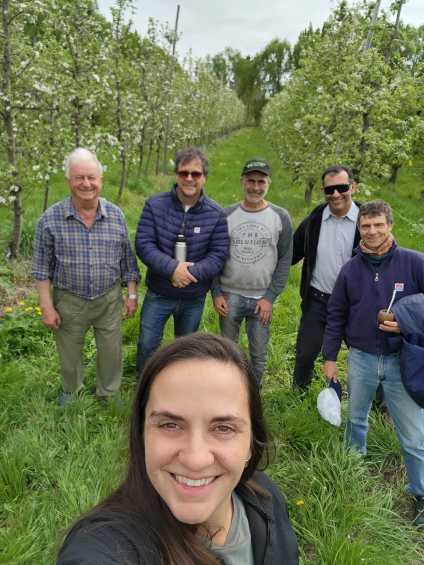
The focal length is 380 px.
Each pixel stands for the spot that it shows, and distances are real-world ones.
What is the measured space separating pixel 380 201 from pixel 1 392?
3.16m

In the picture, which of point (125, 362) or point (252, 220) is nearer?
point (252, 220)

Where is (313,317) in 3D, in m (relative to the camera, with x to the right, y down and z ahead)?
(0.86, 0.30, 3.18)

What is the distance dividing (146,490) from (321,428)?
217 cm

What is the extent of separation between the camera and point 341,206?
2.96 meters

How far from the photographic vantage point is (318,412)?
9.89 feet

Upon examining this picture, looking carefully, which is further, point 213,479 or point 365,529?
point 365,529

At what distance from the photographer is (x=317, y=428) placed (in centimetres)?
287

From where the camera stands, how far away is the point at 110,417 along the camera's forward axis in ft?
9.71

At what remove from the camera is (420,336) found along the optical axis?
2.26m

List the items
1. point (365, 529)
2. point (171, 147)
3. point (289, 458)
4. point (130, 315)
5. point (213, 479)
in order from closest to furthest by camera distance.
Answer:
point (213, 479), point (365, 529), point (289, 458), point (130, 315), point (171, 147)

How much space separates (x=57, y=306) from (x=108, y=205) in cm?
90

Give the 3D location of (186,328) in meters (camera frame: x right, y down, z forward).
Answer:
(-0.22, 0.40, 3.33)

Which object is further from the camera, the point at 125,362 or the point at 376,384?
the point at 125,362

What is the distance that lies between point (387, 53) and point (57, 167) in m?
5.64

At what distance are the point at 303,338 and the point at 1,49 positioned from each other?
17.0 feet

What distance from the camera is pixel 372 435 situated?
2.97m

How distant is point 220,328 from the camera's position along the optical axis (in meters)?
3.43

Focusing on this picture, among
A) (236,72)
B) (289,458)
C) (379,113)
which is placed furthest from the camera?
(236,72)

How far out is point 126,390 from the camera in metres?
3.47

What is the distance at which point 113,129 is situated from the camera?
32.8 feet

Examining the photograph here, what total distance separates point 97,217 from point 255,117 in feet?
225

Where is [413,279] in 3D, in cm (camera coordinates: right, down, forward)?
(125, -2, 234)
